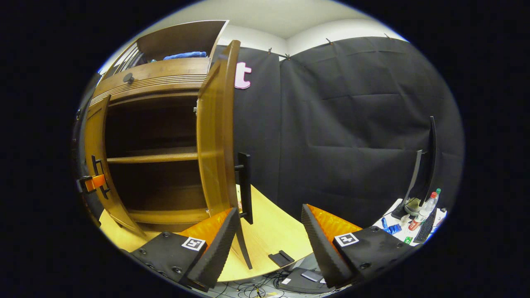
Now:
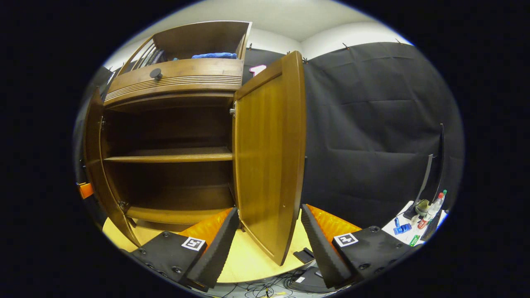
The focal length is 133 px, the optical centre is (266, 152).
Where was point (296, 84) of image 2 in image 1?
[225, 74]
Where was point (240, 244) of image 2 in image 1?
hidden
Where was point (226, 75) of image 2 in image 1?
[194, 73]
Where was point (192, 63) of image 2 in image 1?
[162, 65]
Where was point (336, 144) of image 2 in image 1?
[316, 141]
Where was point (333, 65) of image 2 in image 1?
[314, 60]
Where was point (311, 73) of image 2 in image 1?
[293, 69]
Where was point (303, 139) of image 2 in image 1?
[228, 133]
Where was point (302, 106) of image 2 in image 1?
[227, 96]
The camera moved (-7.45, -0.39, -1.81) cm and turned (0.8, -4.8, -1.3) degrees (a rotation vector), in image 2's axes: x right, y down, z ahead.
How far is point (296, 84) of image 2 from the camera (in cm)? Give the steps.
Same point in image 1: (225, 74)
Lens distortion: too large to triangulate
Estimated depth ≈ 15.2 cm
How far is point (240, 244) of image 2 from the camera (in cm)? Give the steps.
Same point in image 1: hidden, so can't triangulate
Estimated depth ≈ 42.3 cm
